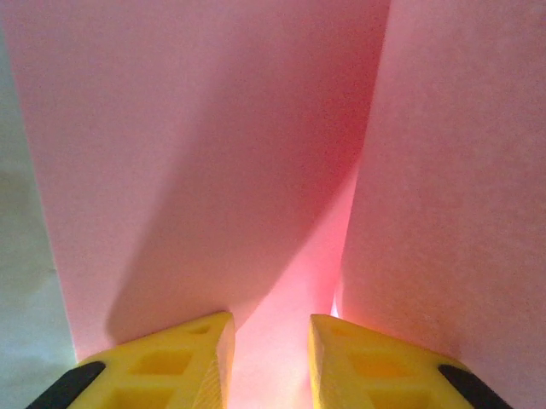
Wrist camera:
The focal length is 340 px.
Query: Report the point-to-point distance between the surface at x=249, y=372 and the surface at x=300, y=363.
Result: About 2.3 cm.
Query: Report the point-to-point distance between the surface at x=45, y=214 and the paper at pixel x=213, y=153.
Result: About 3.1 cm.
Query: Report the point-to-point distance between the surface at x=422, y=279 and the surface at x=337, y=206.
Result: About 2.9 cm.
